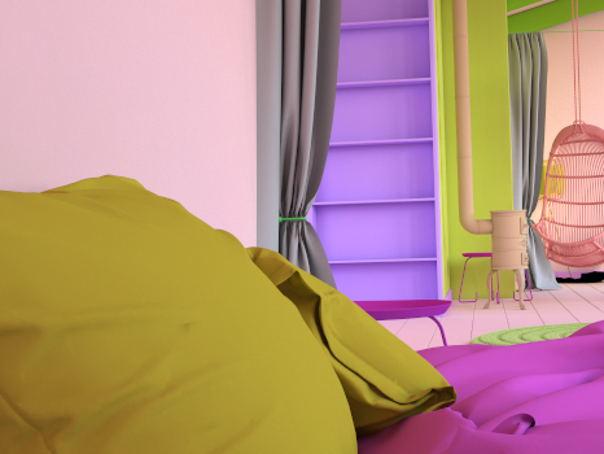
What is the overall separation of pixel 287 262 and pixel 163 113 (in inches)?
48.5

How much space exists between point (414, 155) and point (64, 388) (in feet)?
26.4

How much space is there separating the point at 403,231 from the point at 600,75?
5917 millimetres

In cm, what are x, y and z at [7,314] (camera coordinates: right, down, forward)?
(-34, 10, 134)

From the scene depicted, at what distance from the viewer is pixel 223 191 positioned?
387cm

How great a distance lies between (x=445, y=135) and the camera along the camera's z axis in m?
11.2

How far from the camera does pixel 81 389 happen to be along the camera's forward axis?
1.35m

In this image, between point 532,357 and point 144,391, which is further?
point 532,357

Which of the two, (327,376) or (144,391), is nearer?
(144,391)

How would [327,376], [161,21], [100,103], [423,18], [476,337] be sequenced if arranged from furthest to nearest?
[423,18] > [476,337] > [161,21] > [100,103] > [327,376]

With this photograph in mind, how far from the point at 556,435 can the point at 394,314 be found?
1.99m

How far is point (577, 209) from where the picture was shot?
14160 mm

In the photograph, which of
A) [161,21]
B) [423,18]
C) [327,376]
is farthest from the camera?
[423,18]

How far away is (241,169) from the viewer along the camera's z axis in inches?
164

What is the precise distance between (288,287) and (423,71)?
7.36 m

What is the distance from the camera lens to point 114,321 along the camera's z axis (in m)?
1.39

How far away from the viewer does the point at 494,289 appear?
11.1 metres

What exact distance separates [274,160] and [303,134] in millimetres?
164

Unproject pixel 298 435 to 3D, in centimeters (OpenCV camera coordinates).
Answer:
(0, 27, 148)

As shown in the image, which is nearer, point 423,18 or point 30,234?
point 30,234

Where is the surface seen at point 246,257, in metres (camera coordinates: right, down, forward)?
(-0.09, 0.05, 1.80)

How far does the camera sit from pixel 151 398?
137cm

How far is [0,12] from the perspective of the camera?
211 centimetres
